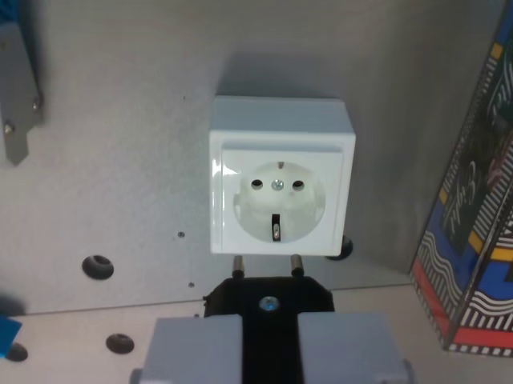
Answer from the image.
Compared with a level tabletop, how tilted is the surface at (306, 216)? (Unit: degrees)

Roughly 61°.

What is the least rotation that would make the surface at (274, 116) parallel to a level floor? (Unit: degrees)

Roughly 87°.

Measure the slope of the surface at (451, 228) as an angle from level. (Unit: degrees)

Roughly 90°.

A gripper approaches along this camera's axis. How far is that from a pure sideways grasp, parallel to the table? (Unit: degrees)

Roughly 63°.

